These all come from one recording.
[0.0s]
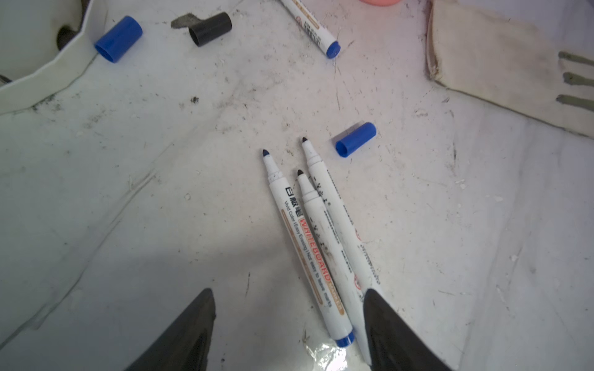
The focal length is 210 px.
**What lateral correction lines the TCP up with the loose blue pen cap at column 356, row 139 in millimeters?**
Right by 53mm

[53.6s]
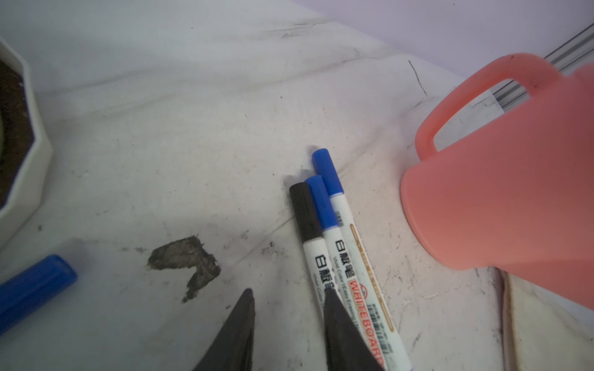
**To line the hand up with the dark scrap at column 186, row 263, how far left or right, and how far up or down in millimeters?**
Left by 51mm, up by 8mm

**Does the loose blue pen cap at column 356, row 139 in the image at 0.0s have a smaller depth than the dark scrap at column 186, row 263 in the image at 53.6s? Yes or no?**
No

